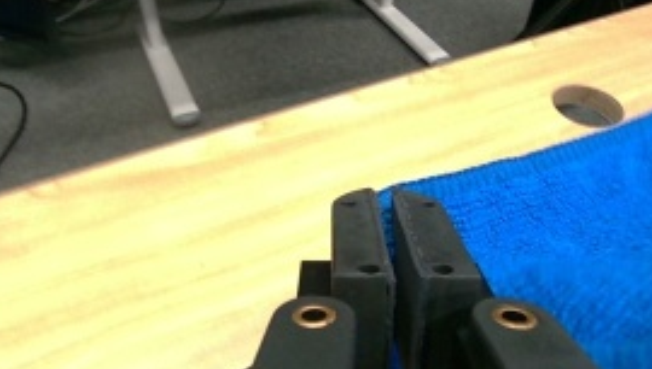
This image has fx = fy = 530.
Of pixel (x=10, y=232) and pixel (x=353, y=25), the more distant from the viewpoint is pixel (x=353, y=25).
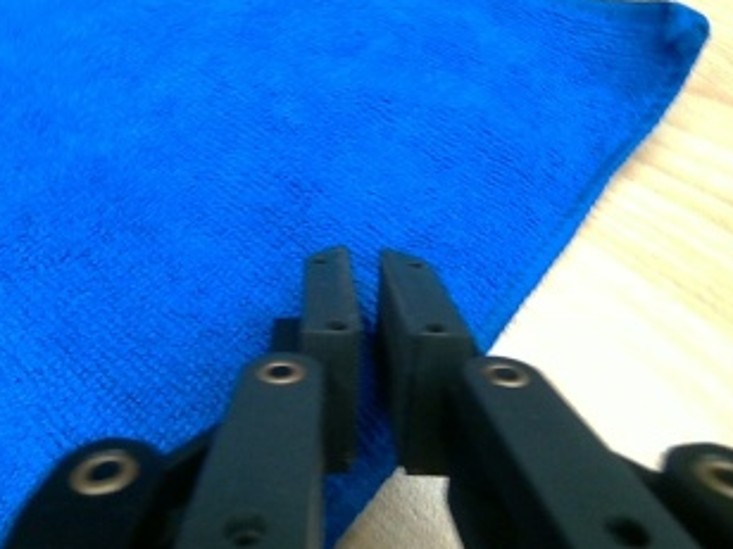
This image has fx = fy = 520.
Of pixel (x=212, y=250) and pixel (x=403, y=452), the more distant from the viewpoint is pixel (x=212, y=250).
